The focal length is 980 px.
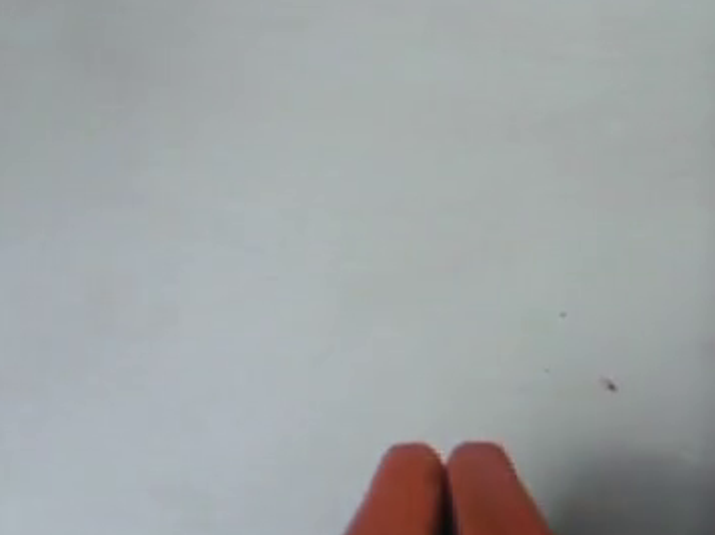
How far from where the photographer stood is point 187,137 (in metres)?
0.174

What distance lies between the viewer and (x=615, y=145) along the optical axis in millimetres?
166

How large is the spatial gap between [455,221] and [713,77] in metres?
0.052

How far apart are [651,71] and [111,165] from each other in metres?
0.095

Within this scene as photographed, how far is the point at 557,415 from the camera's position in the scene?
0.155m

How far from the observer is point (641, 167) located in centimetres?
16.5

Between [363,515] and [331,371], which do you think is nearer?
[363,515]

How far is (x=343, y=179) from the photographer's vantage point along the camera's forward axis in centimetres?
16.9

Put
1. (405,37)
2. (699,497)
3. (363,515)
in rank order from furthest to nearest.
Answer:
1. (405,37)
2. (699,497)
3. (363,515)

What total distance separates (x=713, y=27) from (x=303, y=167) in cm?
7.6

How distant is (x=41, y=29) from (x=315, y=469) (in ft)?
0.307

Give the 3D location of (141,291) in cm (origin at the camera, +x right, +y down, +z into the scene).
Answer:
(-3.6, 0.4, 16.8)

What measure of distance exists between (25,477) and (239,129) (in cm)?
6.7

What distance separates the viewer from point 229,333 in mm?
164

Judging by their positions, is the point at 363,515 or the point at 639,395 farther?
the point at 639,395

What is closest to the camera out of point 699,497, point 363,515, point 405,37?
point 363,515

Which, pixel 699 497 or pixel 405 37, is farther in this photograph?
pixel 405 37

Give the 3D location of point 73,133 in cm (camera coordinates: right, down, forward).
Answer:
(-4.9, -2.3, 17.7)

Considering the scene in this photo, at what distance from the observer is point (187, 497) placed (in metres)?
0.158

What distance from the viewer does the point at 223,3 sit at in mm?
181

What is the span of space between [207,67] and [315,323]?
0.051m

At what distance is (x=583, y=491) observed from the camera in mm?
152

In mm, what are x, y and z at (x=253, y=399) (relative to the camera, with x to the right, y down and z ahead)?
(-17, 21, 161)
